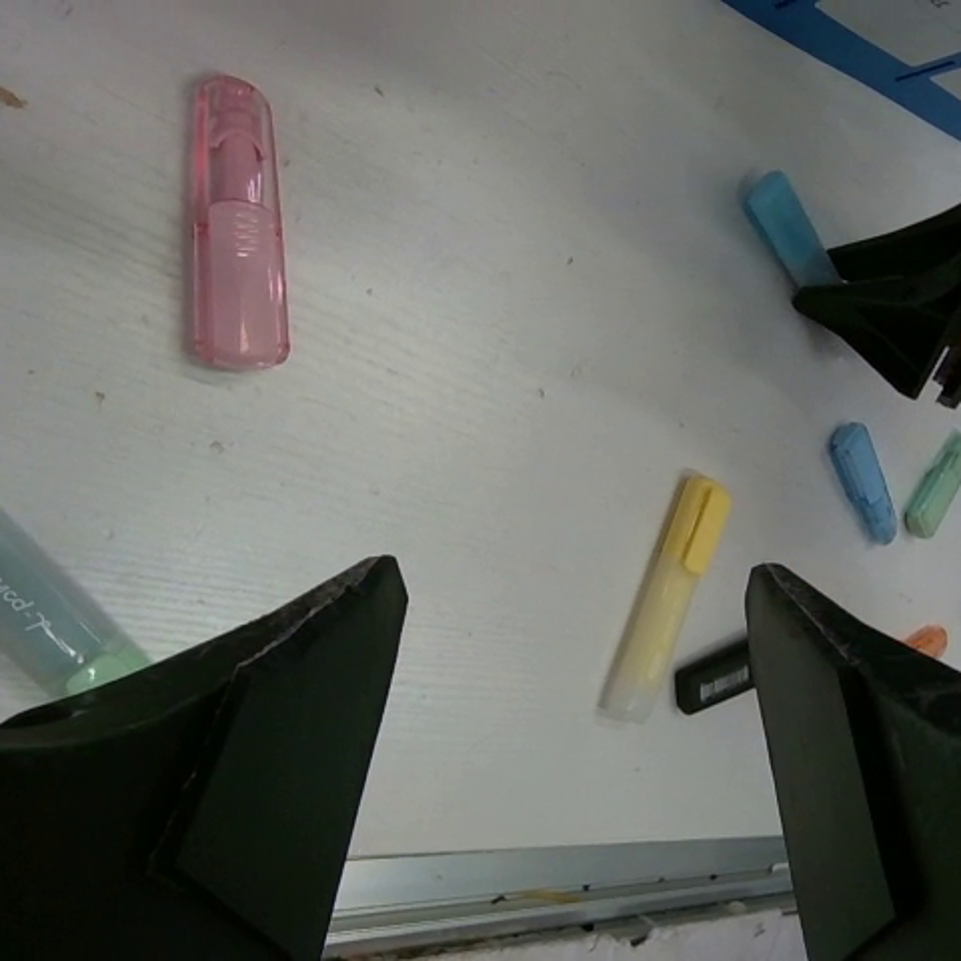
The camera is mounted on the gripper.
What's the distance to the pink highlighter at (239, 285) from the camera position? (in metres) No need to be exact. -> 0.23 metres
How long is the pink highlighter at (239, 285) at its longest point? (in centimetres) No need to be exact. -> 9 centimetres
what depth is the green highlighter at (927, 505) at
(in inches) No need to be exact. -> 20 inches
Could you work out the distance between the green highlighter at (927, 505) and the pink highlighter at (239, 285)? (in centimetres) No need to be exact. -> 42 centimetres
